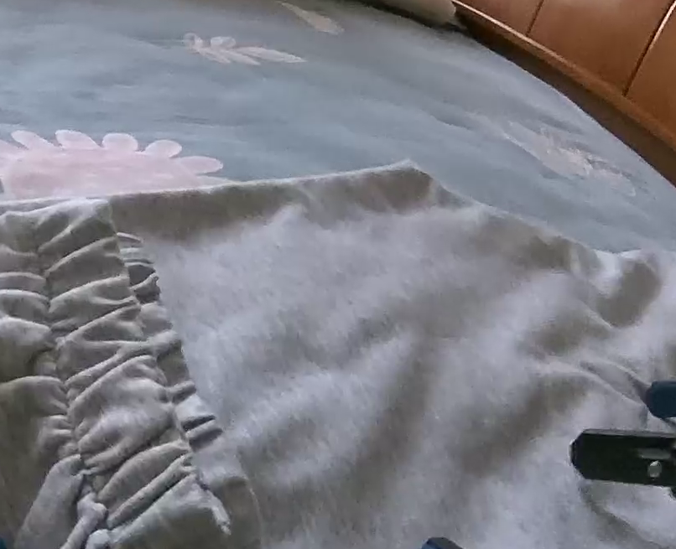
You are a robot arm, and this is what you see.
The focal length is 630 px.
1. Find the depth of the spot at x=483, y=321.
~11.4 inches
2. What's the range from the camera to the spot at x=273, y=107?
~17.2 inches
3. Which object, the spot at x=372, y=173 or the spot at x=452, y=500, has more distance to the camera?
The spot at x=372, y=173
4. The spot at x=372, y=173 from the spot at x=330, y=143, distance?
~2.7 inches
5. Looking at this photo, what's the depth of the spot at x=330, y=143?
~16.2 inches
